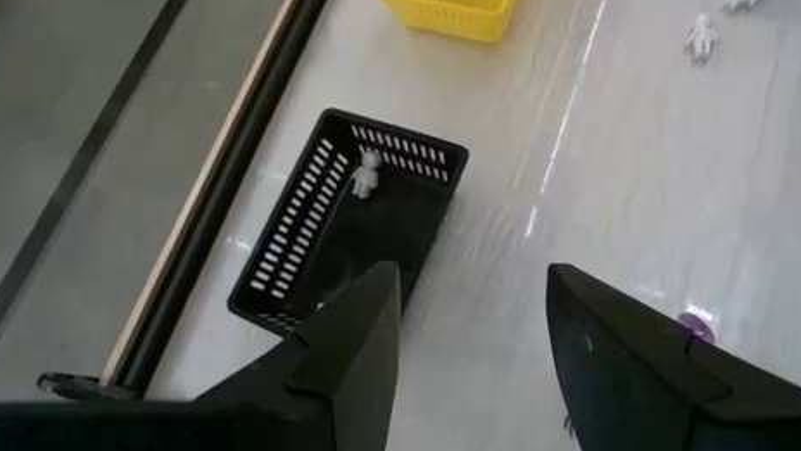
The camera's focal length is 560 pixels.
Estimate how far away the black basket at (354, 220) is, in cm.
39.1
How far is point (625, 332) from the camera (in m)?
0.076
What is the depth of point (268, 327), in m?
0.351
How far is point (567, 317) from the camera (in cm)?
9.3
